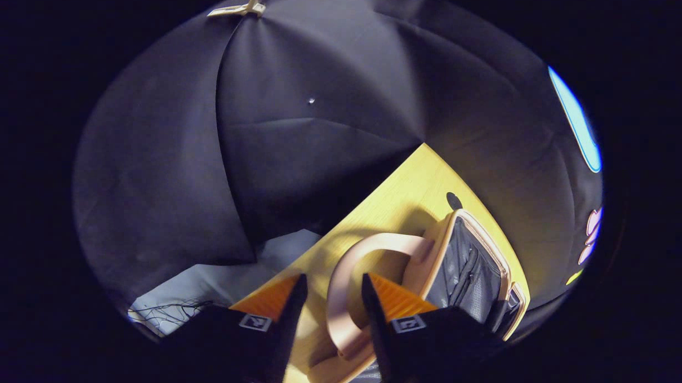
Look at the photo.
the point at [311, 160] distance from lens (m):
0.422
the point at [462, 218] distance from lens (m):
0.201
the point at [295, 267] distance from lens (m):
0.140
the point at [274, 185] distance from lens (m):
0.432
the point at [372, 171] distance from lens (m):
0.497
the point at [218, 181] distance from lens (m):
0.322
